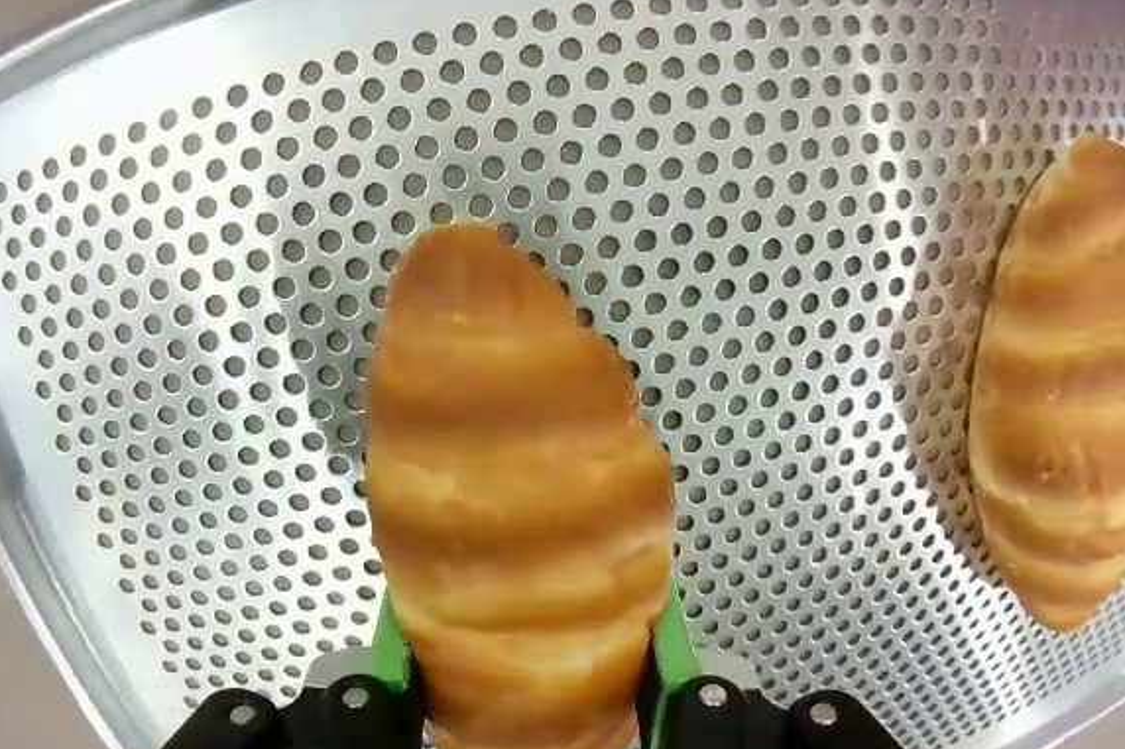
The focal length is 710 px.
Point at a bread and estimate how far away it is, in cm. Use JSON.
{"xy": [522, 486], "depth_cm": 11.0}
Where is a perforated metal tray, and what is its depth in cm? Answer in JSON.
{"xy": [768, 134], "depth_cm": 14.1}
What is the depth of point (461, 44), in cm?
13.0
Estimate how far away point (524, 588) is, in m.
0.110
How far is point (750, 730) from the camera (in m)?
0.099
